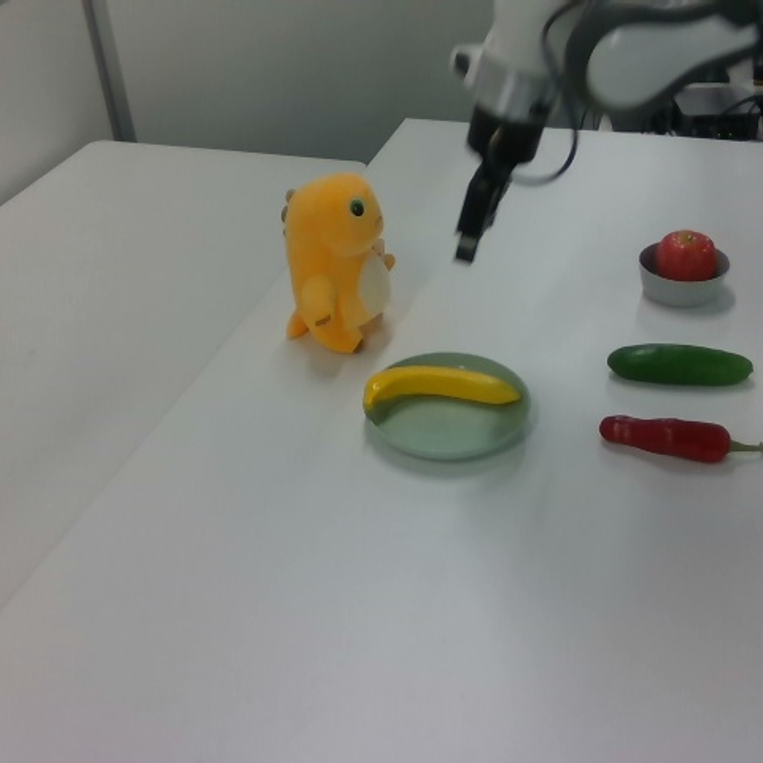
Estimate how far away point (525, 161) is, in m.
0.991
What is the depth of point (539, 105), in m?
0.940
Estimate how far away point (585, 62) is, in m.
0.820
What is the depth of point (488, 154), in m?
0.985
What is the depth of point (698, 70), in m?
0.808
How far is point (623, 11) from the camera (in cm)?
79.7
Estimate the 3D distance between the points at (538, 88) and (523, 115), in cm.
2.9
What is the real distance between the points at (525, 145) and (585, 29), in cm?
17.1
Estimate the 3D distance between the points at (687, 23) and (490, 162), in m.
0.250
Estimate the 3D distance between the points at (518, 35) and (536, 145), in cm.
12.2
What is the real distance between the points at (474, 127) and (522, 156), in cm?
5.7
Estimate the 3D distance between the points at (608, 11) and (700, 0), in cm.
7.2
